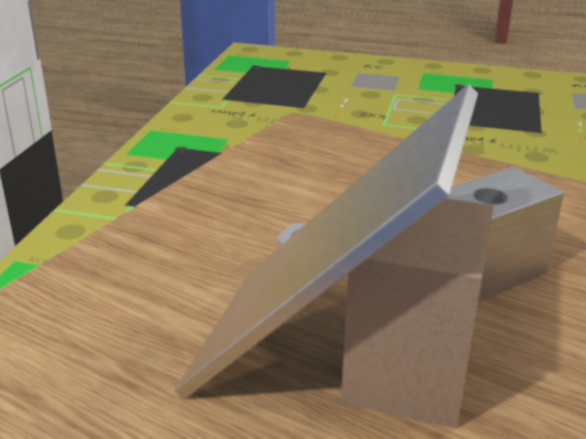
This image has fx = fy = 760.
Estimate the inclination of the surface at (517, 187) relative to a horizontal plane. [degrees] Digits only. 0
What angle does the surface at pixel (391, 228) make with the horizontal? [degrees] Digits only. 90
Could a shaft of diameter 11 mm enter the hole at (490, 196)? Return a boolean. True
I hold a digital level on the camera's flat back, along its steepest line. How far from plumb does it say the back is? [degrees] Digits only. 30
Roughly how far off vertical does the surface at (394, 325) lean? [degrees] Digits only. 0
